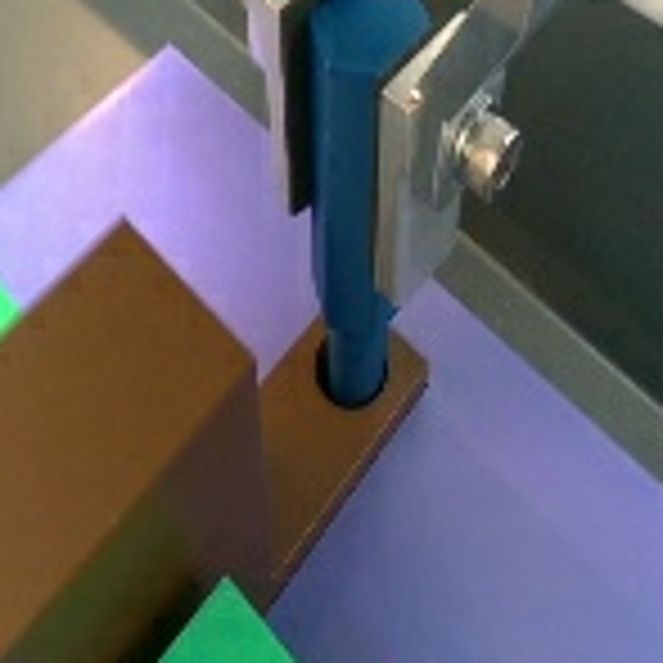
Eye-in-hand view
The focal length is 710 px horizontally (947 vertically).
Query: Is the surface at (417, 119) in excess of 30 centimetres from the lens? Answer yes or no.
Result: no
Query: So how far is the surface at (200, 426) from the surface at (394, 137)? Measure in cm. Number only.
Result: 5.0
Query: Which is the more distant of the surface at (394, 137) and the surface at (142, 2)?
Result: surface at (142, 2)
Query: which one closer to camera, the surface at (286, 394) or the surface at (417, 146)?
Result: surface at (417, 146)
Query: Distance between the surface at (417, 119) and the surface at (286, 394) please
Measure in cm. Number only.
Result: 8.3
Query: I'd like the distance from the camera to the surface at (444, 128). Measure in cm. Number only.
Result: 11.8
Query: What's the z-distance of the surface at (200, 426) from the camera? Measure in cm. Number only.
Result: 9.9
